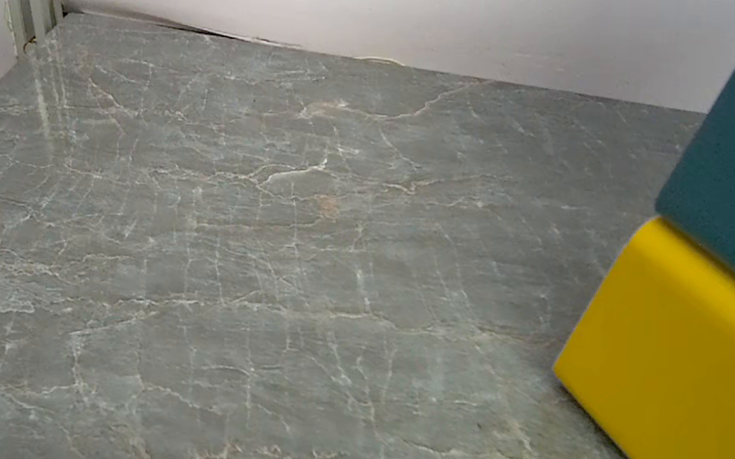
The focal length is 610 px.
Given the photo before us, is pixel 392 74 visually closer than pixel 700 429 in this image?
No

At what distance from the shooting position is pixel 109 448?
196 mm

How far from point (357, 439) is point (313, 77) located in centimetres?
24.8

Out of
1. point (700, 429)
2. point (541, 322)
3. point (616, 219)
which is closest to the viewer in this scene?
point (700, 429)

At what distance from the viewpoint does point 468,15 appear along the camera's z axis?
43.8cm

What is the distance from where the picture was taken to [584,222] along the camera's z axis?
0.343m

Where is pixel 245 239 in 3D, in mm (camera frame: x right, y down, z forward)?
(-59, 4, 285)

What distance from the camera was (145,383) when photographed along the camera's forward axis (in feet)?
0.713

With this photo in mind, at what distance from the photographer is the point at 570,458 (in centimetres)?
23.9

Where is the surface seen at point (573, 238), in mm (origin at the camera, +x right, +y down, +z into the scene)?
(92, 4, 331)

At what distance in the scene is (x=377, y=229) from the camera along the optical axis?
0.309 m

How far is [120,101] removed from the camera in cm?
35.1

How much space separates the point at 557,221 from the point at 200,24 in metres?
0.276

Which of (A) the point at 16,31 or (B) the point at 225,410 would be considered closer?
(B) the point at 225,410

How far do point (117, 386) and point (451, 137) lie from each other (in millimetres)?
241

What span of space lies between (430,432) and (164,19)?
1.144 feet

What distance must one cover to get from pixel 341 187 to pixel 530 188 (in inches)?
3.90

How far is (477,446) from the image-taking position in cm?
23.3

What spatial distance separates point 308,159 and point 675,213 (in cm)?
18.4

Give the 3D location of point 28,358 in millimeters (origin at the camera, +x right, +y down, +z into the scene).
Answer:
(-131, 47, 212)

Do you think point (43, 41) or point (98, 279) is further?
point (43, 41)

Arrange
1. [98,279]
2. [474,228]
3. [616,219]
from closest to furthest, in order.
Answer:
[98,279], [474,228], [616,219]

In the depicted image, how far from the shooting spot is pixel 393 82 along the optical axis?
0.418 metres
